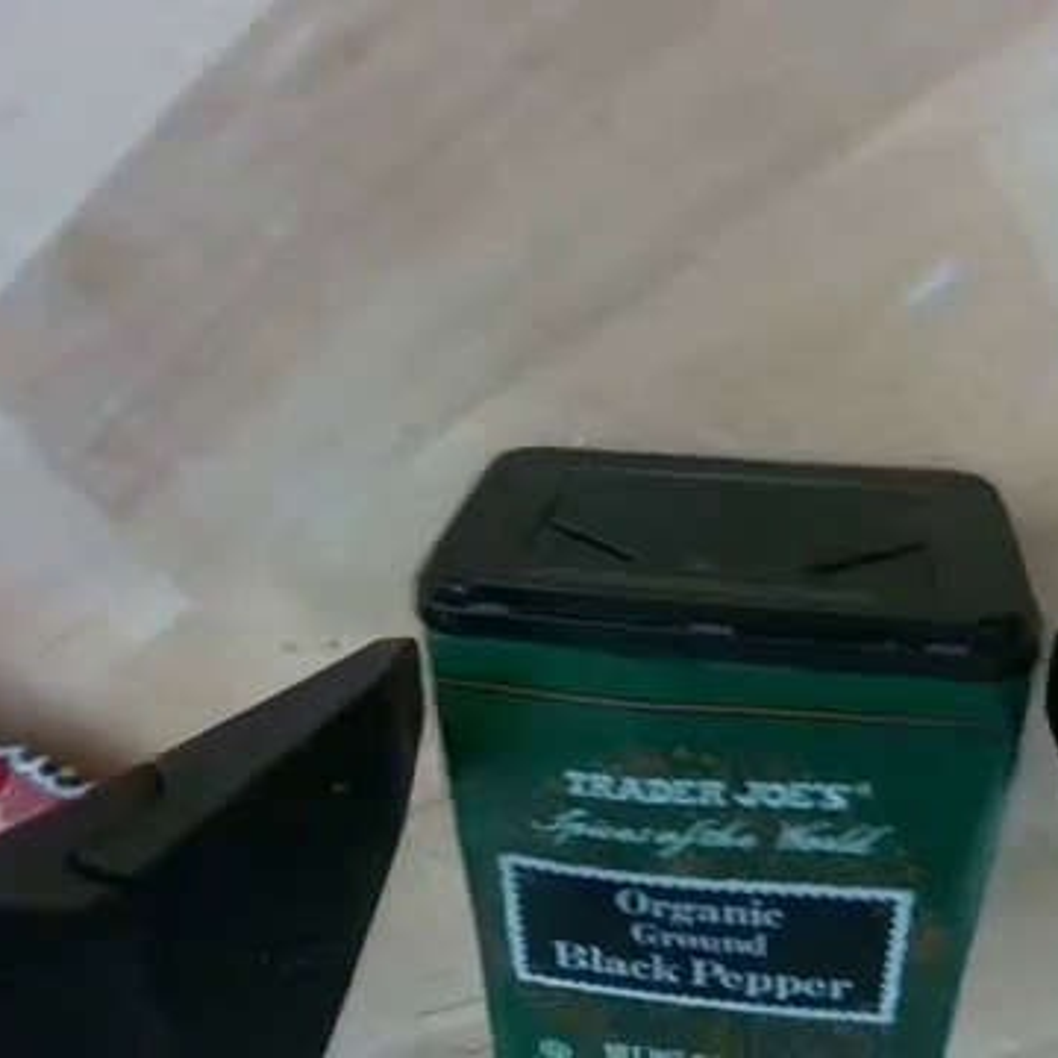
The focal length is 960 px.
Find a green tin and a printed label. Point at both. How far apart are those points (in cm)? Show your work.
Green tin: pixel (736, 633), depth ≈ 8.5 cm
Printed label: pixel (780, 950), depth ≈ 10.2 cm
Difference in the image plane ≈ 3.7 cm
Depth difference = 10.2 - 8.5 = 1.7 cm
Distance = √(difference in the image plane² + depth difference²) = √(3.7² + 1.7²) = 4.1 cm
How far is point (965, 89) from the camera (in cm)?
8.7
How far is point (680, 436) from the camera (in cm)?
10.9
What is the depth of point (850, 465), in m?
0.108
